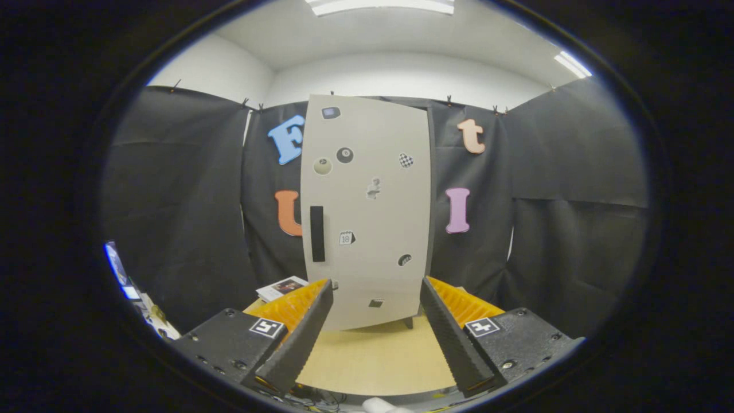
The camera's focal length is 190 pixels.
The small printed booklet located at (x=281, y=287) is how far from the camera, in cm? About 74.4 centimetres
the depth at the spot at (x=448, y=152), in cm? About 104.9 centimetres
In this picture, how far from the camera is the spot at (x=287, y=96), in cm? About 109.6 centimetres
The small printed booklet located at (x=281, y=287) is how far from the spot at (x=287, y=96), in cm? About 153.4 centimetres
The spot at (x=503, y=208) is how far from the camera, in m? About 1.003 metres
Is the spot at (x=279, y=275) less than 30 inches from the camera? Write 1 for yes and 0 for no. 0
